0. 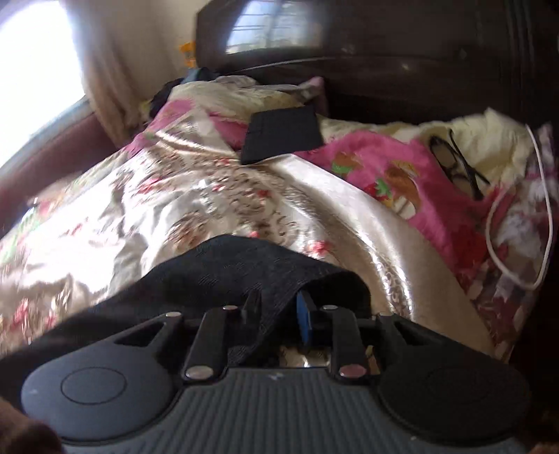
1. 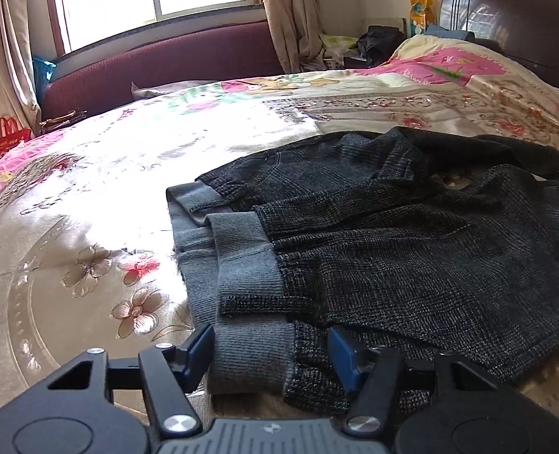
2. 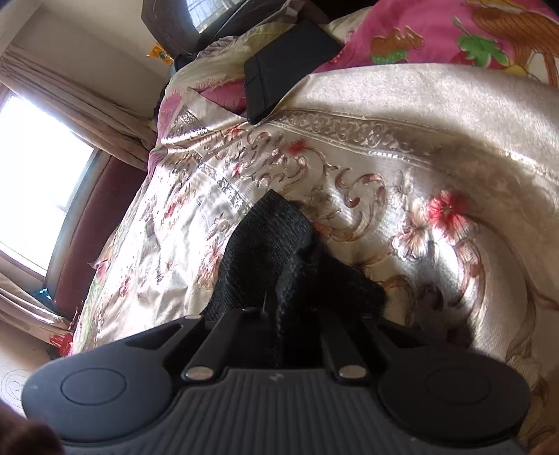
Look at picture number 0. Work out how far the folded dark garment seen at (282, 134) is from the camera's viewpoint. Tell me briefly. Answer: The depth is 52.6 centimeters.
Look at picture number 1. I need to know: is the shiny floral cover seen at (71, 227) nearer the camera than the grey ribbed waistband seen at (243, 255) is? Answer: no
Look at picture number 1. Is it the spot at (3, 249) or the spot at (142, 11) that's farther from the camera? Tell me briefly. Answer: The spot at (142, 11) is farther.
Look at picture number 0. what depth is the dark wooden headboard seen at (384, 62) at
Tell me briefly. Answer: 44.2 centimeters, roughly.
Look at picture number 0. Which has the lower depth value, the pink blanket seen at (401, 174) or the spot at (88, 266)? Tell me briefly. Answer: Closer: the pink blanket seen at (401, 174)
